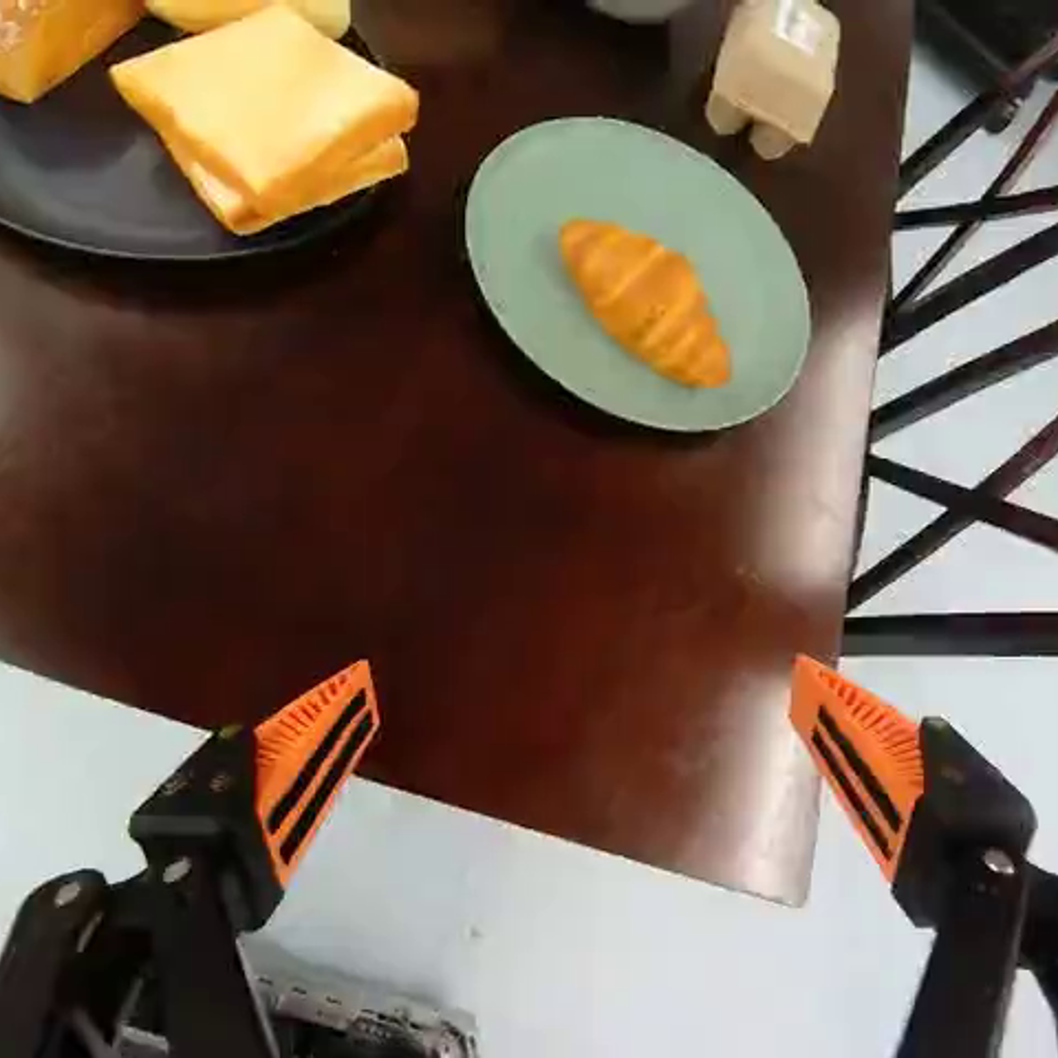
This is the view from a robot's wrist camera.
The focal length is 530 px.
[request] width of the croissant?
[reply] around 2.6 inches
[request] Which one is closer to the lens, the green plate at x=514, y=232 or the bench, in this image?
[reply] the bench
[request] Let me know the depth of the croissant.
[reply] around 12.8 inches
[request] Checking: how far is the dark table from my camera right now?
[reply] around 11.3 inches
